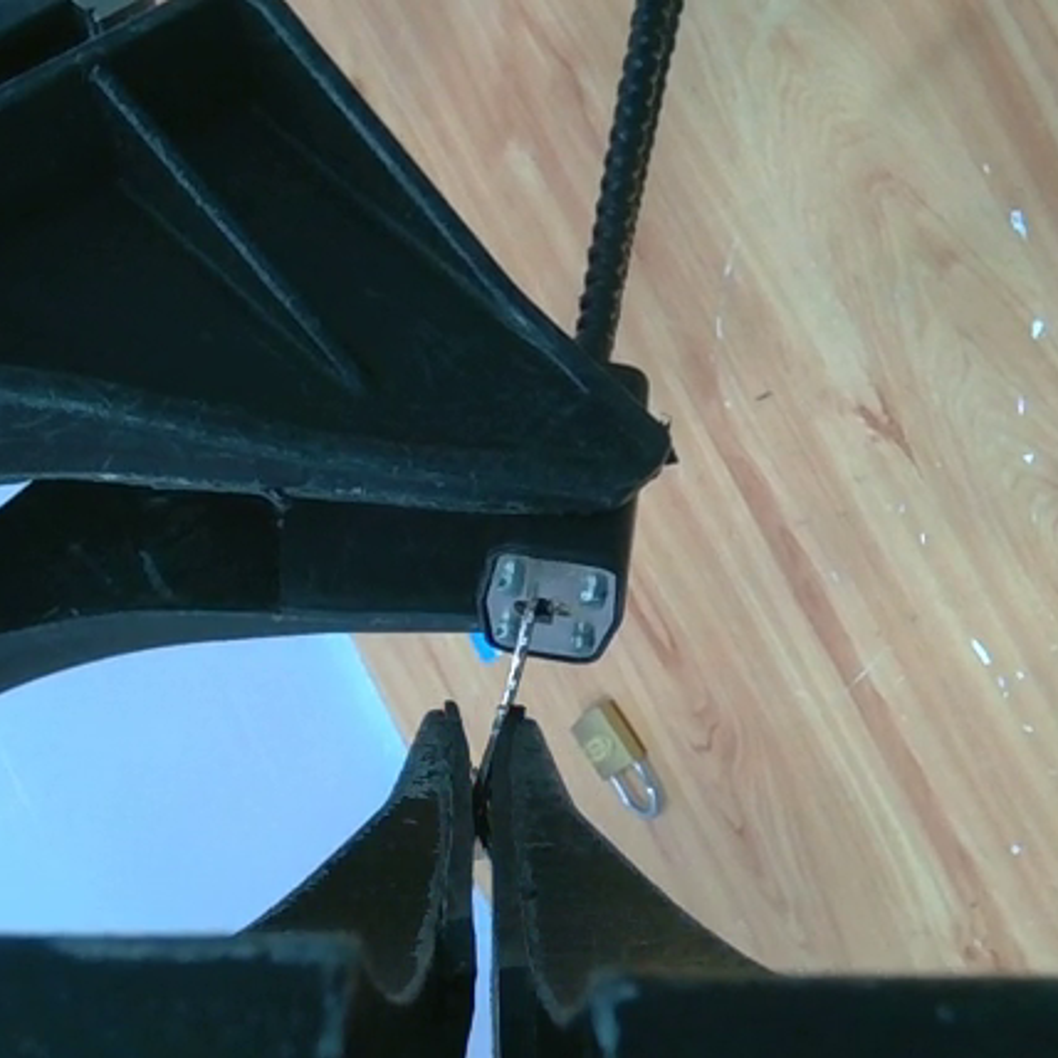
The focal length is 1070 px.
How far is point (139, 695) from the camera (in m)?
0.714
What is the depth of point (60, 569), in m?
0.160
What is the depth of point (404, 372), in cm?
12.8
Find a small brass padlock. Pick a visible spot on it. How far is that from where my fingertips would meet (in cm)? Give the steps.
Where the fingertips would meet: at (488, 729), depth ≈ 14.9 cm
Small brass padlock: at (614, 747), depth ≈ 50.7 cm
Ahead = object depth - fingertip depth = 50.7 - 14.9 = 35.8 cm
Right of the fingertips ≈ 5.6 cm
Down from the fingertips ≈ 5.1 cm
Distance = √(ahead² + right² + down²) = √(35.8² + 5.6² + 5.1²) = 36.6 cm
